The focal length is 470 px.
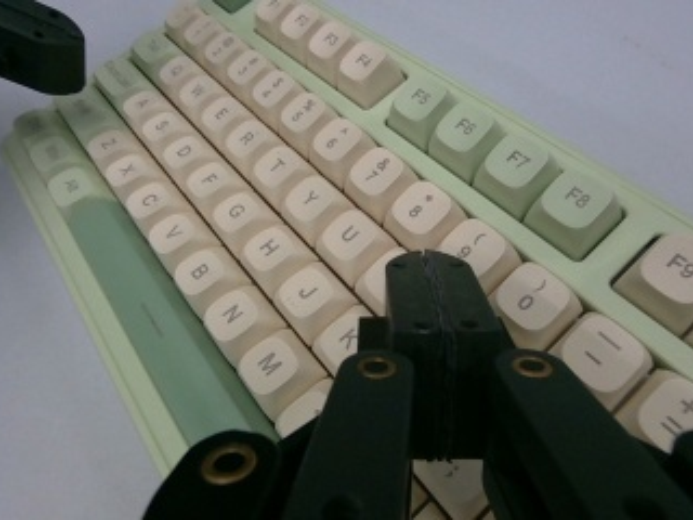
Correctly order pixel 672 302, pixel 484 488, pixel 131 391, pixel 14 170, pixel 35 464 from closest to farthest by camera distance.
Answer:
pixel 484 488, pixel 672 302, pixel 131 391, pixel 35 464, pixel 14 170

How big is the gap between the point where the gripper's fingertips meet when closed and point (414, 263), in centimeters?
1.4

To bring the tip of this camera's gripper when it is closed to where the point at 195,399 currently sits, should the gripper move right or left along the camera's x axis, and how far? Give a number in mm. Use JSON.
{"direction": "left", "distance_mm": 55}

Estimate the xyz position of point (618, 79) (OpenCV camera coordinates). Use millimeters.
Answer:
(109, -72, 179)

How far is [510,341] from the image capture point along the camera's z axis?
0.078 metres

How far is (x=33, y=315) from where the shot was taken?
0.604 feet

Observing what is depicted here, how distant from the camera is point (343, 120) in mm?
149

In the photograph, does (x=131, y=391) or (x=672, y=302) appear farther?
(x=131, y=391)

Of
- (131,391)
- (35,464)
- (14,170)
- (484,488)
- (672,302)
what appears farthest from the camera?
(14,170)

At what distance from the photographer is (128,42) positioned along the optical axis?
27.1 centimetres

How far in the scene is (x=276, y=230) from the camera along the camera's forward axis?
140mm

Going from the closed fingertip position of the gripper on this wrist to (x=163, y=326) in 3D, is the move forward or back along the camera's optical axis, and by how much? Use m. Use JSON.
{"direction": "forward", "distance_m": 0.022}

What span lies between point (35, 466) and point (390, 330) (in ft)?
0.451

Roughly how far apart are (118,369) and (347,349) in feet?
0.225

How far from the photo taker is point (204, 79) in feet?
0.605

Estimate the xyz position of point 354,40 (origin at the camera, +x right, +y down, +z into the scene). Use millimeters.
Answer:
(3, -78, 166)

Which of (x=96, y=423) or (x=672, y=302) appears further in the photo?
(x=96, y=423)

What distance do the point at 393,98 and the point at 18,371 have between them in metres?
0.161

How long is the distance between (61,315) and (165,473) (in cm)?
9.2

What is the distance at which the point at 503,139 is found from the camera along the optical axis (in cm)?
12.6

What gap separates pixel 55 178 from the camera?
17.9cm

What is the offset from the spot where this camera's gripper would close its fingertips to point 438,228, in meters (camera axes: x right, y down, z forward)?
(0.007, -0.015, 0.012)

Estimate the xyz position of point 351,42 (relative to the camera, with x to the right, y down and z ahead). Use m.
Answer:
(0.002, -0.077, 0.166)

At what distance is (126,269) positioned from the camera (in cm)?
14.8

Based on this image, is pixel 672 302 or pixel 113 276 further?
pixel 113 276

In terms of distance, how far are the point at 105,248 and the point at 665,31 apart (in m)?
0.232

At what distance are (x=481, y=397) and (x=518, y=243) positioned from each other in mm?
57
